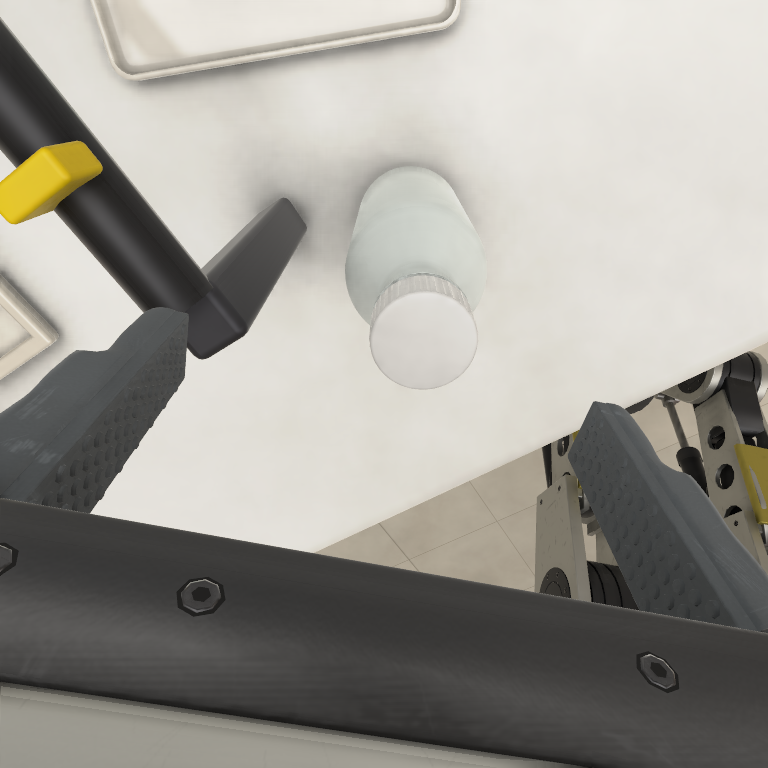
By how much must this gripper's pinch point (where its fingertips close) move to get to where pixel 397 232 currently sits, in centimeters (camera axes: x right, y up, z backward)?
(0.3, 5.9, -5.6)

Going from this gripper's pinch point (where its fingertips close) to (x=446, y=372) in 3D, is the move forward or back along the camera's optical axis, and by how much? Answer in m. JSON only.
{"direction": "forward", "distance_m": 0.023}

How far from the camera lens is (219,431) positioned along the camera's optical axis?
0.404 metres

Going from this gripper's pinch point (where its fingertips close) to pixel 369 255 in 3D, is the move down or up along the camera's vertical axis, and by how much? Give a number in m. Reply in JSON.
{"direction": "up", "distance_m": 0.051}

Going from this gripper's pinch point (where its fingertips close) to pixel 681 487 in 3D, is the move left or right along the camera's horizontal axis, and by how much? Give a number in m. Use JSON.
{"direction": "right", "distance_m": 0.064}

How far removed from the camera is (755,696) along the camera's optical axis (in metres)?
0.061

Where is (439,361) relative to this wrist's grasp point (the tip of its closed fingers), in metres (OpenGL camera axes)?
(0.016, 0.008, -0.021)

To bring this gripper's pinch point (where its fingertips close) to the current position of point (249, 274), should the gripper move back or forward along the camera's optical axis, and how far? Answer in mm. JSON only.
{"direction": "forward", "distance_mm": 65}

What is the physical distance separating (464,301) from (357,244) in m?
0.068

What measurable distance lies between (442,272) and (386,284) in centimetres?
2.0

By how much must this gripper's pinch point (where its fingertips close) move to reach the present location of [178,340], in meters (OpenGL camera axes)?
(-0.052, 0.012, 0.017)

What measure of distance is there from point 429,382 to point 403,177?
14.2cm

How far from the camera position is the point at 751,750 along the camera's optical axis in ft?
0.182

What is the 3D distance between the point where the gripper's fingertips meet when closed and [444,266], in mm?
68

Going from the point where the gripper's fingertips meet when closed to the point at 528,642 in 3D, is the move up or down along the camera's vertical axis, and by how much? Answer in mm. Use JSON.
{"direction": "down", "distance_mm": 27}

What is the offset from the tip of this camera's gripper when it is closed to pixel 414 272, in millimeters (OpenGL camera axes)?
(8, 38, -27)

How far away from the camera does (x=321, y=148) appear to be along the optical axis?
31.1 cm

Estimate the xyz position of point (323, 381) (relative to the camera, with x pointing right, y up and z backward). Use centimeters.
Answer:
(-4.2, 0.2, -38.3)

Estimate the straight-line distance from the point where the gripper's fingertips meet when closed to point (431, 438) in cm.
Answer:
25.7

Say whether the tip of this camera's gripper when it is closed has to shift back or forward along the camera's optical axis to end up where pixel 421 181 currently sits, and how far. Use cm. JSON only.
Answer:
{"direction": "forward", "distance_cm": 11.1}
